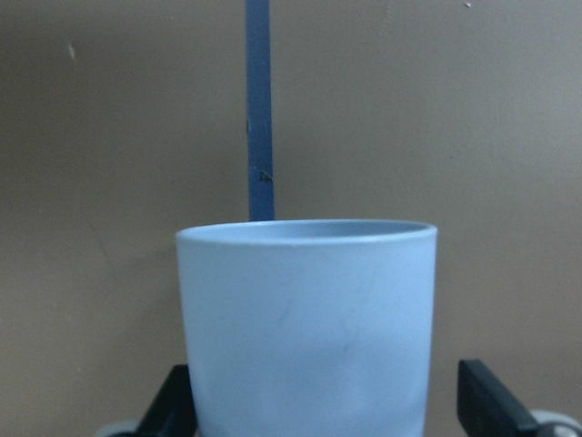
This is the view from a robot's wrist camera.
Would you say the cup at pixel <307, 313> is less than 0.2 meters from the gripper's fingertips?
yes
